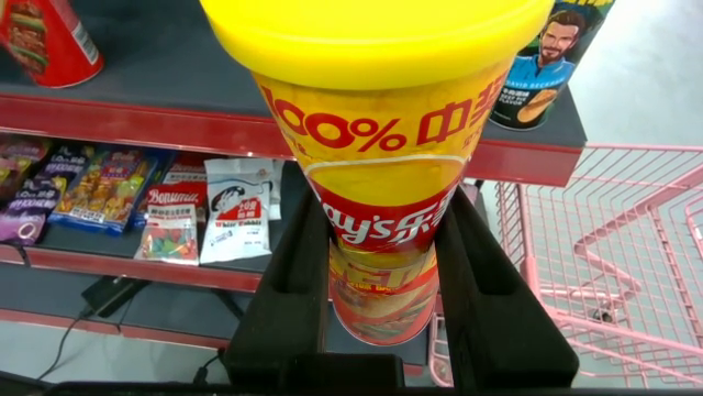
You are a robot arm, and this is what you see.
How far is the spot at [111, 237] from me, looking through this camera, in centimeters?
72.8 cm.

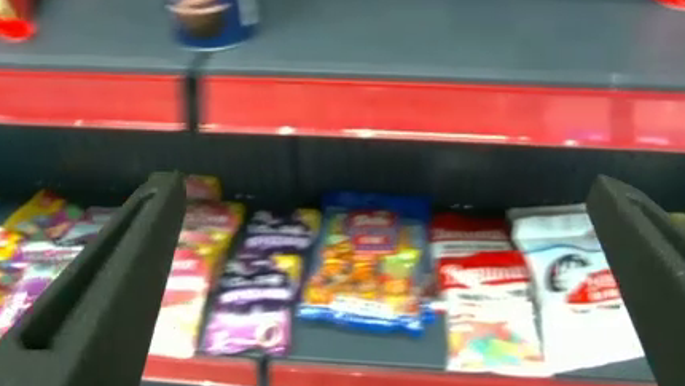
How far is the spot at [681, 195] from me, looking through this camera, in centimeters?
80.6 cm.

